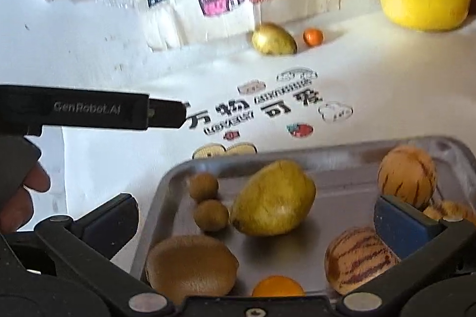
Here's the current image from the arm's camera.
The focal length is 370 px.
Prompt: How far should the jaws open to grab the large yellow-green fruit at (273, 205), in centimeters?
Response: about 6.7 cm

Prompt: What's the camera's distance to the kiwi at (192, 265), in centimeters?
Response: about 22.5 cm

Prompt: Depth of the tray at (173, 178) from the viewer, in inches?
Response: about 13.8 in

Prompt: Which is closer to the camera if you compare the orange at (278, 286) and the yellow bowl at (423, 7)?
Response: the orange

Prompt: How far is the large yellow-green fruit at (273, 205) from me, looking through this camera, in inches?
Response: about 10.4 in

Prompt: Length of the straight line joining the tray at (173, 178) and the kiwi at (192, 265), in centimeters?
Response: about 13.7 cm

